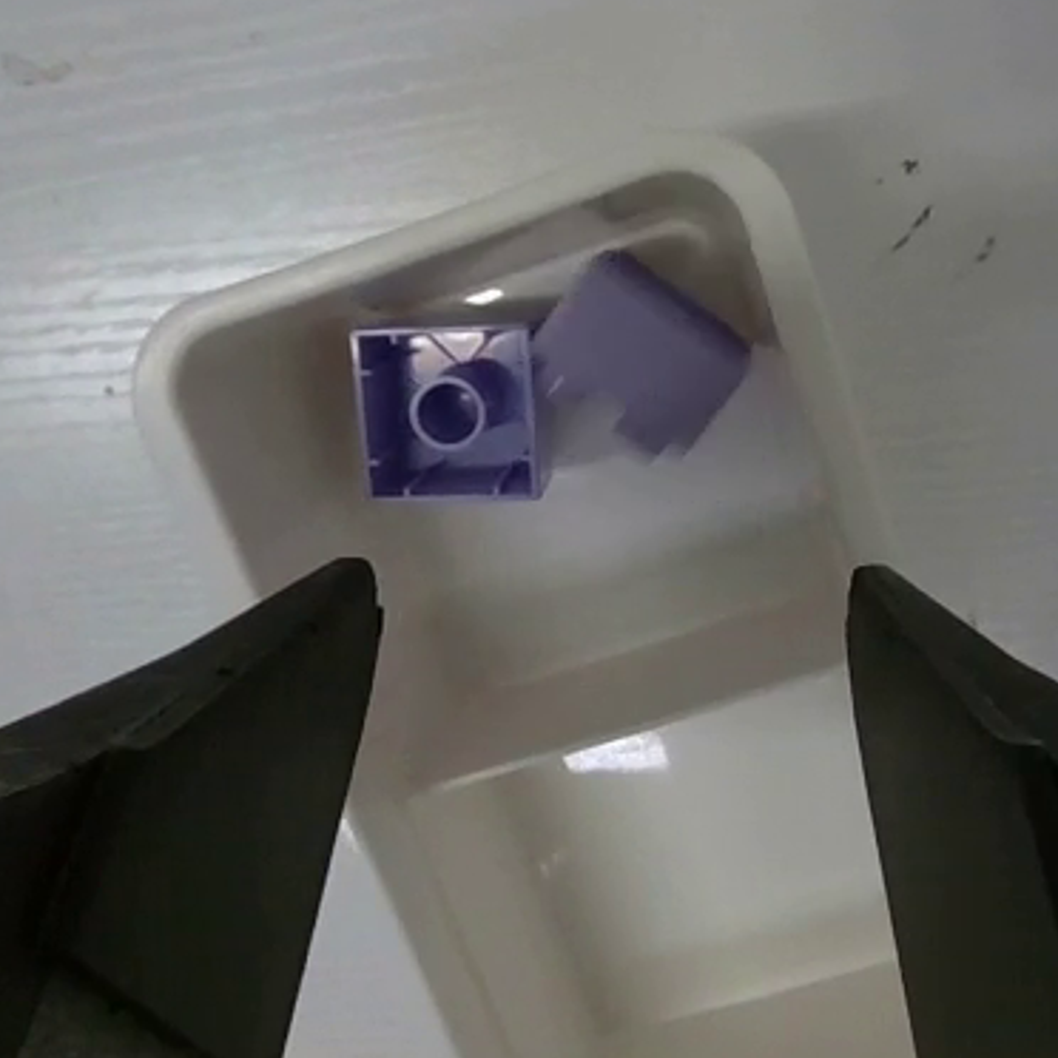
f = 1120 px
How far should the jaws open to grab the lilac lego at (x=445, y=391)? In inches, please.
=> About 1.2 in.
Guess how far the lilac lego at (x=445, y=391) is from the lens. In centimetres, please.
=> About 19.7 cm.
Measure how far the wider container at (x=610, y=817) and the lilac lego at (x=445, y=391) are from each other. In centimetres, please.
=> About 10.1 cm.
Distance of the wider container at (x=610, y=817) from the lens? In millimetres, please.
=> About 237 mm.
